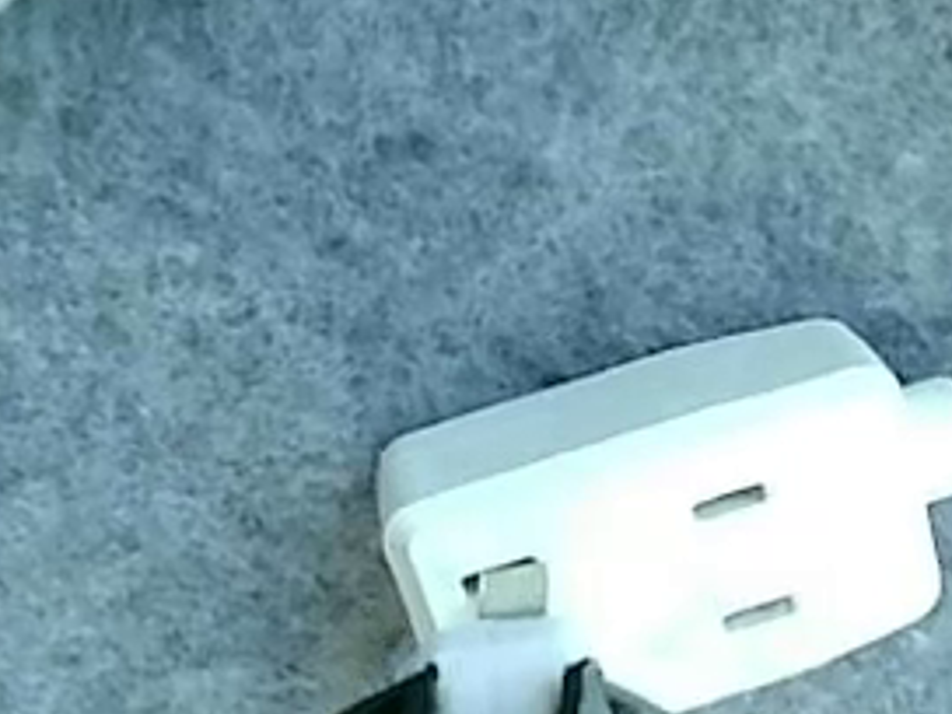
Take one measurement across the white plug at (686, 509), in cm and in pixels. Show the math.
Physical size ≈ 3.1 cm
Edges: (639, 360), (743, 687)
Apparent size = √((743 - 639)² + (687 - 360)²) = 343 px
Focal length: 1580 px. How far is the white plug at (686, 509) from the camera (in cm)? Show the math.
Distance from the camera = focal length × physical size / apparent size = 1580 × 3.1 / 343 = 14.3 cm
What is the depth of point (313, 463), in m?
0.150
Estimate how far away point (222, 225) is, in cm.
14.1
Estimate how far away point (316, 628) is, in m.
0.155
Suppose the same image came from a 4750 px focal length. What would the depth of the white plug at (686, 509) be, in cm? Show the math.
Distance from the camera = focal length × physical size / apparent size = 4750 × 3.1 / 343 = 42.9 cm
